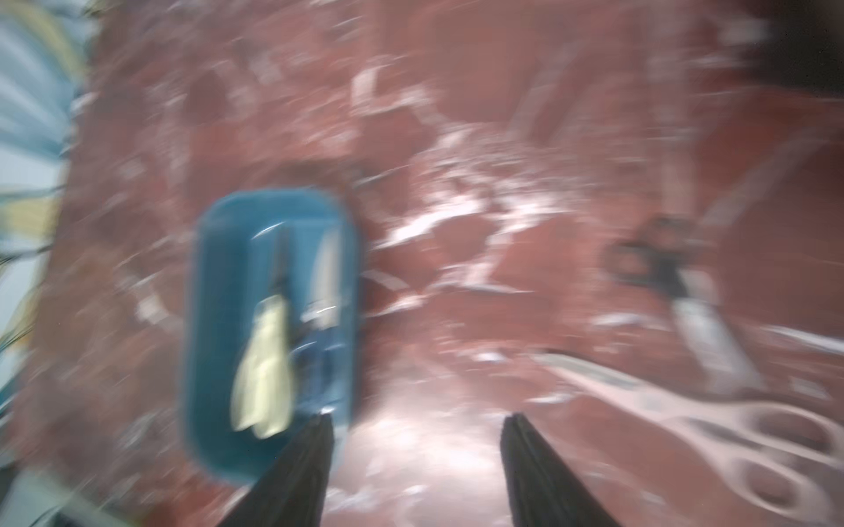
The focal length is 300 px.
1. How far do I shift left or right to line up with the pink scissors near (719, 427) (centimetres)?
23.7 right
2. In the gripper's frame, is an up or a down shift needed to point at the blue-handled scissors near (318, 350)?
down
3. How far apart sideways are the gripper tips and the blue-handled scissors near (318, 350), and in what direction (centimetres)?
9.7 left
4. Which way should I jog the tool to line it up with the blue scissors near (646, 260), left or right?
right
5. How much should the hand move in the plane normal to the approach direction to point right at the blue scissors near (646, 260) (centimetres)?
19.6 right, 2.6 down
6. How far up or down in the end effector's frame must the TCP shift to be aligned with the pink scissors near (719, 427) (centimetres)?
12.5 down
